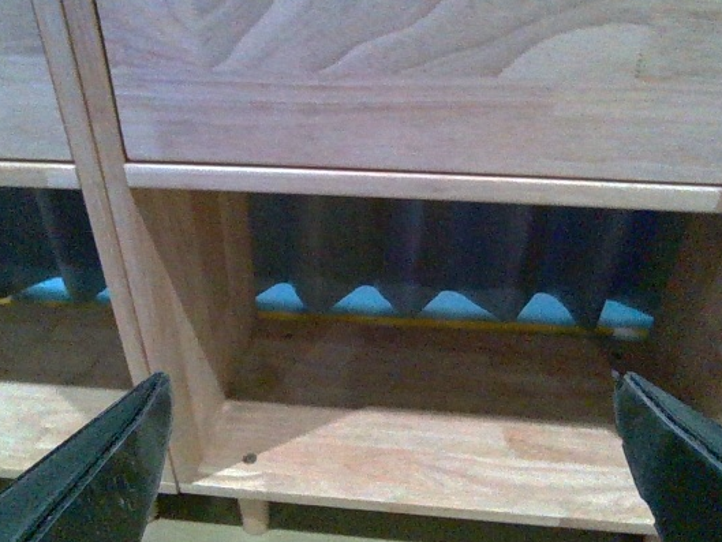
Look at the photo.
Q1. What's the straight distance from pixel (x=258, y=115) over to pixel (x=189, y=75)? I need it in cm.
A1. 4.9 centimetres

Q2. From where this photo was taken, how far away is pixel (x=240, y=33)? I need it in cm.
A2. 32.3 centimetres

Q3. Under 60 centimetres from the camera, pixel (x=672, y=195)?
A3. yes

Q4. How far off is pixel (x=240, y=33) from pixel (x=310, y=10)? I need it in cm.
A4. 4.5 centimetres

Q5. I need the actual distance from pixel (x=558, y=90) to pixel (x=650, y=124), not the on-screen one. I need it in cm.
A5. 6.2 centimetres

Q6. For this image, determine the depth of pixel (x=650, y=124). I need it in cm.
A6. 33.5 centimetres

